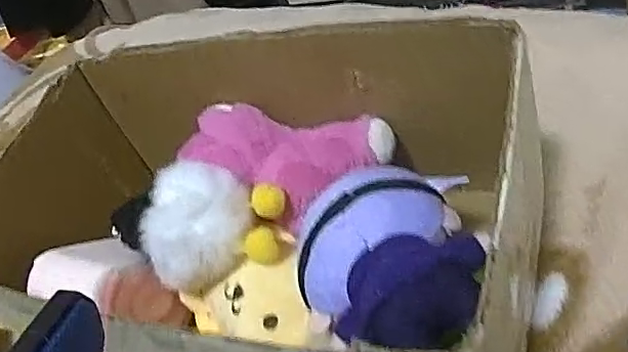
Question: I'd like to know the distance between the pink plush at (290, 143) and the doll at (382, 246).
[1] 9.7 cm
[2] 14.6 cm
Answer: 1

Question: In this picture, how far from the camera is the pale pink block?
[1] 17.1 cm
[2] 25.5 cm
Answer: 2

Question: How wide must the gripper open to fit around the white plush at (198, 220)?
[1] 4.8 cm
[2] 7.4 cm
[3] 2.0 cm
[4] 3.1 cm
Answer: 1

